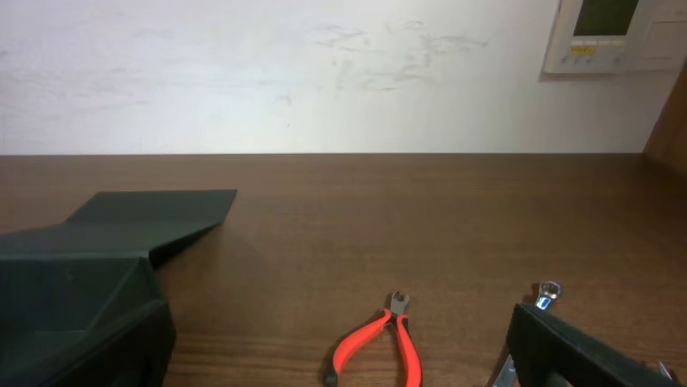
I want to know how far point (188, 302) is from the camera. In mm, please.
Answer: 328 millimeters
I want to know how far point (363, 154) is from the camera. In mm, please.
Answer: 630 millimeters
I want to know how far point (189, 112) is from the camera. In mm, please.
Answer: 590 millimeters
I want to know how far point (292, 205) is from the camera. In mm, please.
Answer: 479 millimeters
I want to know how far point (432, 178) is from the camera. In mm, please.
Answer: 545 millimeters
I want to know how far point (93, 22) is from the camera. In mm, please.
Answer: 518 millimeters
